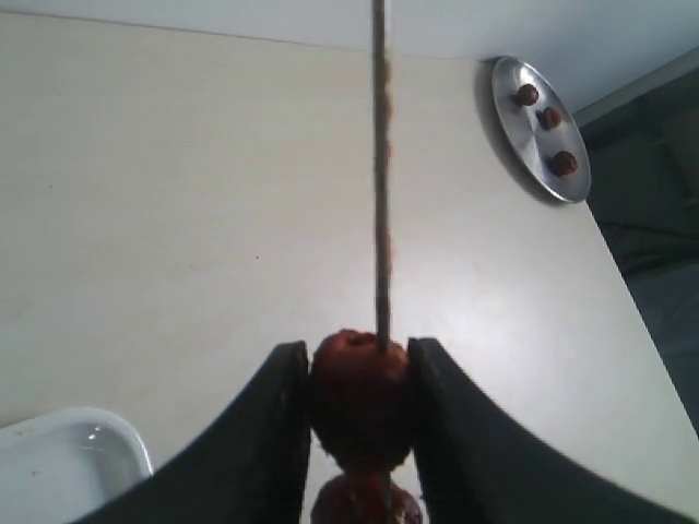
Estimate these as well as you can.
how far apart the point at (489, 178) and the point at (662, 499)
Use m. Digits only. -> 0.377
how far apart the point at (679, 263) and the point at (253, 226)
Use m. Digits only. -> 2.152
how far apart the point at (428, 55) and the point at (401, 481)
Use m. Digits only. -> 0.422
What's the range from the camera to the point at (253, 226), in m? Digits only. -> 0.344
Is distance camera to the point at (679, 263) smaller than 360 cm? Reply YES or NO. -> YES
